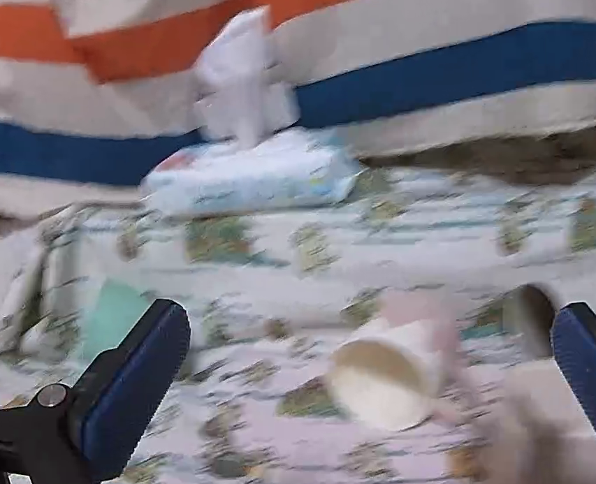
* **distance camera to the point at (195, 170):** 40.8cm.
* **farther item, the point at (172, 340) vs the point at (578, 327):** The point at (172, 340).
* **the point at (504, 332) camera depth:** 40.2cm.
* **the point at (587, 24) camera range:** 31.2cm.
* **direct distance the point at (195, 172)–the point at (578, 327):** 36.8cm.
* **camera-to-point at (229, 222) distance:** 42.3cm.
